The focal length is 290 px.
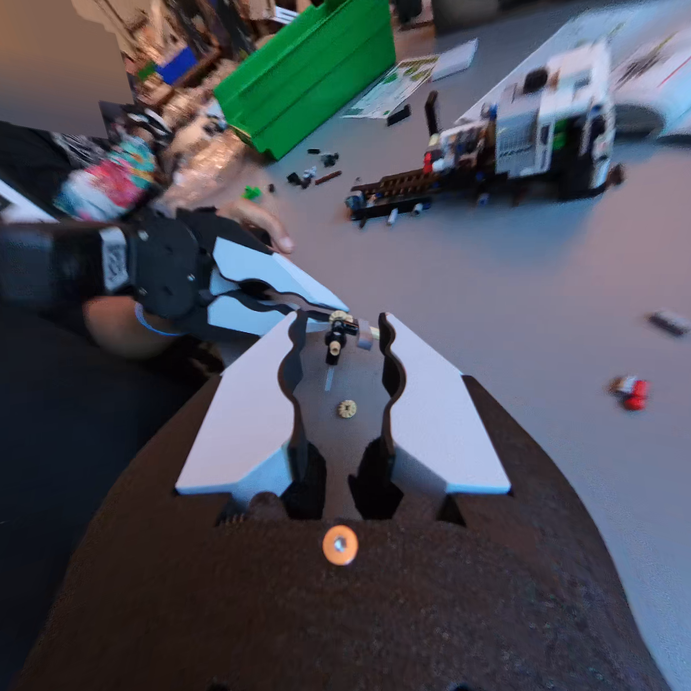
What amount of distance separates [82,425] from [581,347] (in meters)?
0.331

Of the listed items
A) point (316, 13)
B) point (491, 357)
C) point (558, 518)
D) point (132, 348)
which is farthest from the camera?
point (316, 13)

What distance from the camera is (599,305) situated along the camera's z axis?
0.550ft

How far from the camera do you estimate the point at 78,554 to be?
0.052 meters

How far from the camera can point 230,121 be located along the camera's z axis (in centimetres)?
58.3

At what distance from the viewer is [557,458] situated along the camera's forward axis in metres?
0.142

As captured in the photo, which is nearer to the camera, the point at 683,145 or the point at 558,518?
the point at 558,518

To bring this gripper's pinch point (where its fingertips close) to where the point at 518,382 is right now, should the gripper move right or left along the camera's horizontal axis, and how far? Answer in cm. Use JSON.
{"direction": "right", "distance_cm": 10.0}

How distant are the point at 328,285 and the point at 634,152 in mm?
249

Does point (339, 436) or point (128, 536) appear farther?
point (339, 436)

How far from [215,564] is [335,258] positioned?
282 millimetres

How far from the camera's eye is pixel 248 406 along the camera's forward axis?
0.082 metres

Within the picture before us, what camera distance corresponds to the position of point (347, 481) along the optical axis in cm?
18.0

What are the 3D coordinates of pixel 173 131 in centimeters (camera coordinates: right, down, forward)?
(-71.7, -89.2, 120.7)

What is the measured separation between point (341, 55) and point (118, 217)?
0.710m

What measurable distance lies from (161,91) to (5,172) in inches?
95.64

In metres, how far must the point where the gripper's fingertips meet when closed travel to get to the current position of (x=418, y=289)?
0.103

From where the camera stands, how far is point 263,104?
0.441 meters

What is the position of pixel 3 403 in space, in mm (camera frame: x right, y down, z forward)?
(-222, 37, 188)

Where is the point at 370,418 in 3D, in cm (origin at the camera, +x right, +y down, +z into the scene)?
(1.7, 4.9, 19.5)

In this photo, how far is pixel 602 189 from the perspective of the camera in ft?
0.654

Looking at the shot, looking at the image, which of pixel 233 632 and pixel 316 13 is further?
pixel 316 13

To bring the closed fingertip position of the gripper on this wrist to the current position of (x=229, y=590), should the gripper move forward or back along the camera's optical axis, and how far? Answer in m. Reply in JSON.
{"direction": "back", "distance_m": 0.108}

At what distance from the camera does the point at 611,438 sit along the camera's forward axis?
0.448 feet

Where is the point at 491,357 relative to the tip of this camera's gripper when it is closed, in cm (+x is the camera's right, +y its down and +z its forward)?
(9.1, 2.2, 2.8)

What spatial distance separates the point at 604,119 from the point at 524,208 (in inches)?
2.55

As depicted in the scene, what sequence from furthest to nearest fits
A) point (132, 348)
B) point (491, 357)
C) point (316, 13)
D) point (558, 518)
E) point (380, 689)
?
point (316, 13) → point (132, 348) → point (491, 357) → point (558, 518) → point (380, 689)
